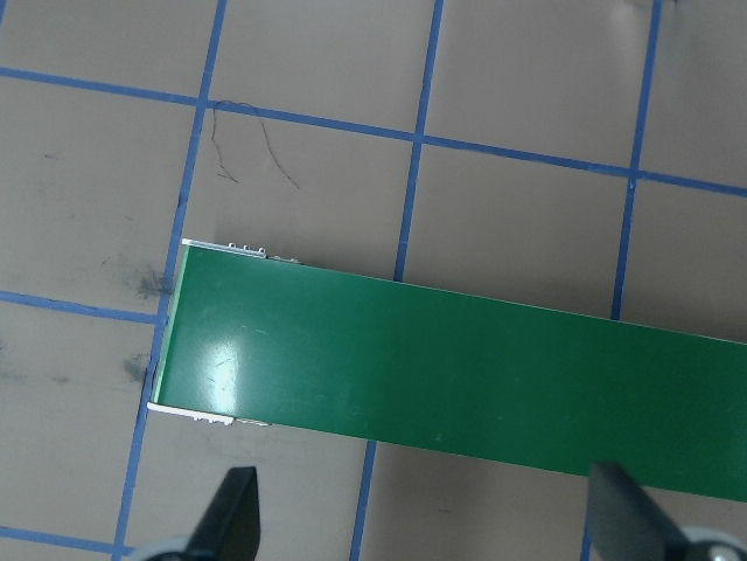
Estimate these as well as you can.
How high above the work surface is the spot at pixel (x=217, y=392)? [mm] 68 millimeters
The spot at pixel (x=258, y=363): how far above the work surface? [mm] 68 millimeters
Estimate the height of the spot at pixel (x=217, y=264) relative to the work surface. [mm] 69 millimeters
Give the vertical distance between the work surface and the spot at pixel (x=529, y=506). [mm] 0 millimeters
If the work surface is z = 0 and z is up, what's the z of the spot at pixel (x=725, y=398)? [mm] 68 millimeters
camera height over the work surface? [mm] 580 millimeters
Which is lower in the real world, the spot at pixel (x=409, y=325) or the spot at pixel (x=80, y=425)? The spot at pixel (x=80, y=425)
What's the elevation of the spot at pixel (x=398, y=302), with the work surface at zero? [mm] 68 millimeters
